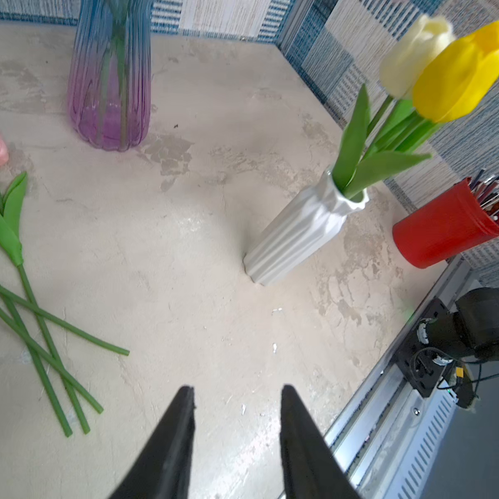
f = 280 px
Input: How far should I advance the hand so its fingertips are level with the white tulip near 428,37? Tell me briefly.
Output: Around 131mm to go.
Input: Across and up/down, how far is the white tulip near 428,37 from where the TCP is pointing? Tell me briefly.
Output: Move 109mm to the right and 114mm up to align with the white tulip near 428,37.
Input: Before approaching the yellow tulip near 456,80, how far must I move horizontally and vertically to be lined up? Tell me briefly.
Output: Move the gripper 112mm to the right and 93mm up.
Input: How far apart are the jaw tips and the stem near 32,344? Tell me briefly.
Output: 256mm away.
